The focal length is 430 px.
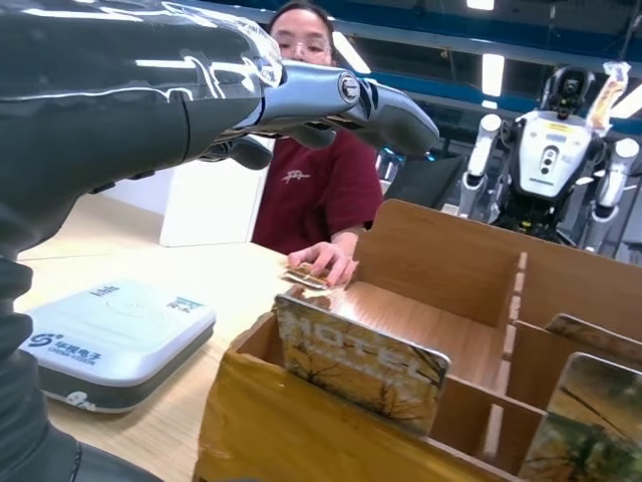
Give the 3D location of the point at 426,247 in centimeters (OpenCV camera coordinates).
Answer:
(6.7, 0.4, 27.5)

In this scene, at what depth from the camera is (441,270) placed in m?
0.27

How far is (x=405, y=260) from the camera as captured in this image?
0.28m

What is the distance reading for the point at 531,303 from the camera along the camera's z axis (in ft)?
0.84

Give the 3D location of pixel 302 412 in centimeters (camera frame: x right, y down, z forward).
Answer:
(-0.6, 5.9, 14.7)

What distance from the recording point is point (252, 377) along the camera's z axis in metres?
0.15

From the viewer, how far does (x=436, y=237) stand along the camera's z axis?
27.3cm

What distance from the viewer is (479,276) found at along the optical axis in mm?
264

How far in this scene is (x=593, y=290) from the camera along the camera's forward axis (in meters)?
0.24

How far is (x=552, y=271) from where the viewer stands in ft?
0.82

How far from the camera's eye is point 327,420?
14.4 centimetres
